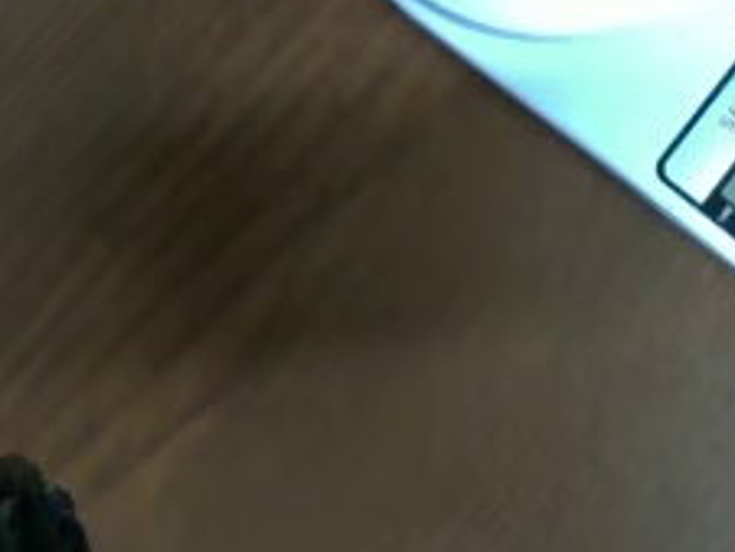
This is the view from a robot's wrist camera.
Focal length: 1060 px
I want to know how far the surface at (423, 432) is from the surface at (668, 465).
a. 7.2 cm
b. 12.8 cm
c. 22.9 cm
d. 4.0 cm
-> a.
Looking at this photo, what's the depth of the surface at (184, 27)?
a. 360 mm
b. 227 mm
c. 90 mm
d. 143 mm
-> a.
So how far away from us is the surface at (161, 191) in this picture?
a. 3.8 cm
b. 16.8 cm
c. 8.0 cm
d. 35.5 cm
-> d.
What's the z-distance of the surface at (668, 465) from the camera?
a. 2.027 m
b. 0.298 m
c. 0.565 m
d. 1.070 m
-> b.
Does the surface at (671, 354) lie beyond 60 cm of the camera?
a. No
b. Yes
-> a.
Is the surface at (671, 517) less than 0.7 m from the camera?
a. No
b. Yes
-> b.
